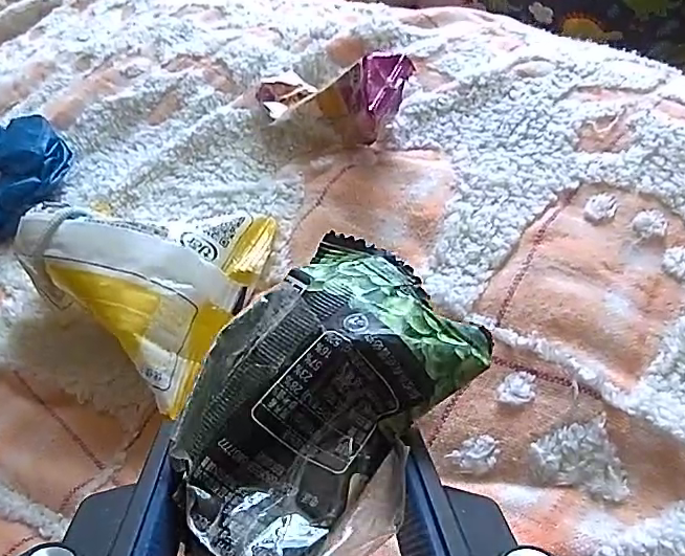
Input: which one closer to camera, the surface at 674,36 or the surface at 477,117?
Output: The surface at 477,117
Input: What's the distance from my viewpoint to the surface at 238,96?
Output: 11.1 inches
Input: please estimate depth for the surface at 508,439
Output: 5.6 inches
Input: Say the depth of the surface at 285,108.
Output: 9.9 inches
